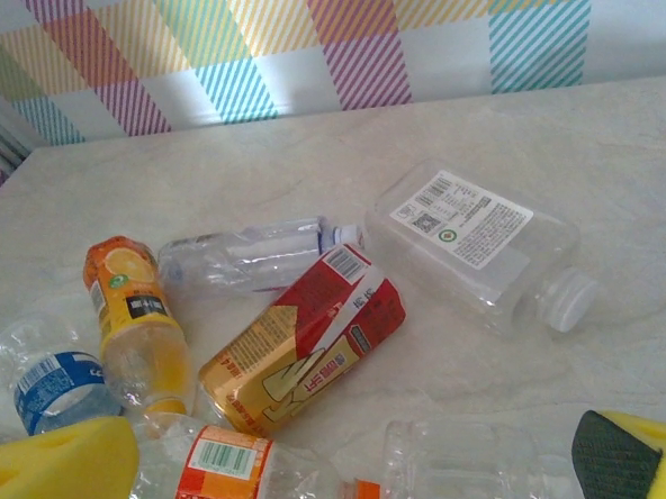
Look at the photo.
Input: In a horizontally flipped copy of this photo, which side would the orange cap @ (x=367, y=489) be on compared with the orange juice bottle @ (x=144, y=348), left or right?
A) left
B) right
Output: A)
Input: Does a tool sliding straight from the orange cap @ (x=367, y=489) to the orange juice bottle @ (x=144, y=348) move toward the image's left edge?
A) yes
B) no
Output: A)
